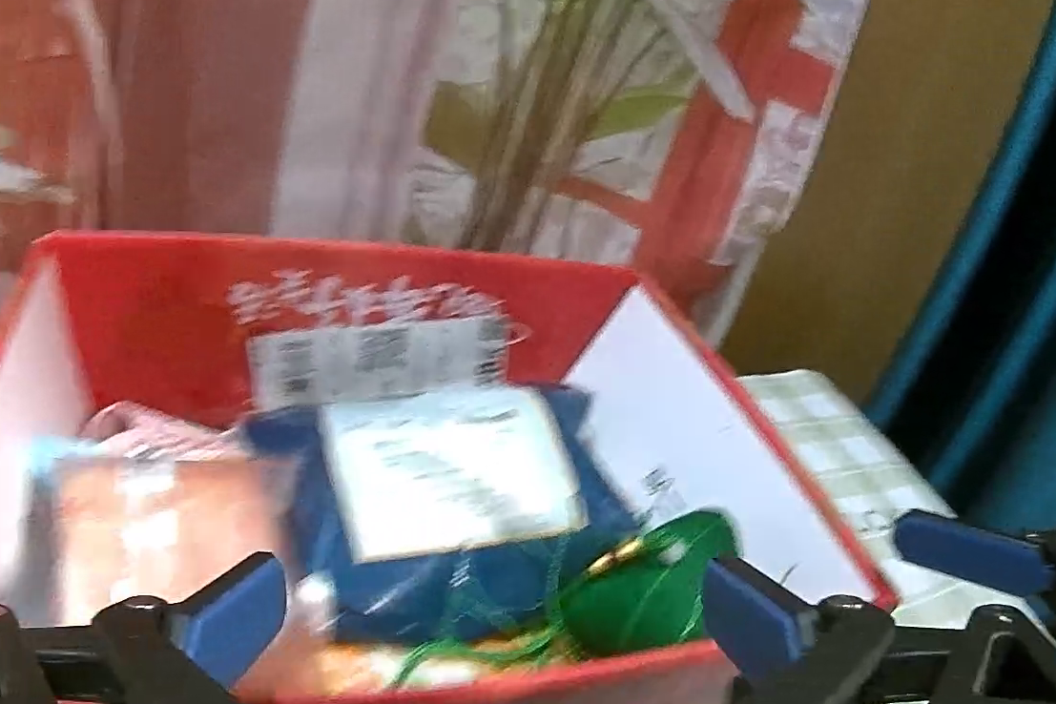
Edge to edge, the white label @ (465, 465) spans 90 mm.
A string stretched from the red box @ (147, 320) to the white label @ (465, 465) would measure 168 mm.
In this image, the depth of the white label @ (465, 465) is roughly 270 mm.
